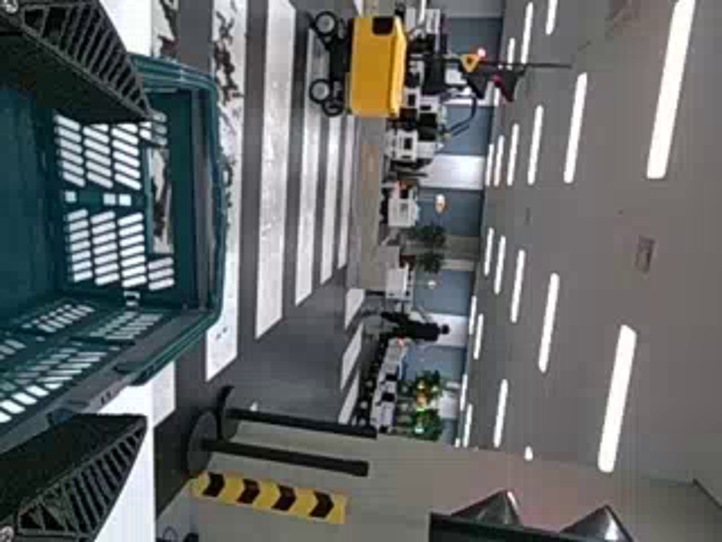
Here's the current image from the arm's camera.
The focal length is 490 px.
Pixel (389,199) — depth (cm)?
It's about 895.1 centimeters away.

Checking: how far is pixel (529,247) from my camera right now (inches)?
Approximately 313.2 inches.

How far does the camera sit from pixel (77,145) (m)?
Roughly 0.393 meters from the viewpoint.

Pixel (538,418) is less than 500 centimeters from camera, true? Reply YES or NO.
NO

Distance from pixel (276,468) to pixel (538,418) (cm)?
About 464.8 centimeters, straight-line.

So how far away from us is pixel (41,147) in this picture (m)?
I'd say 0.393 meters.

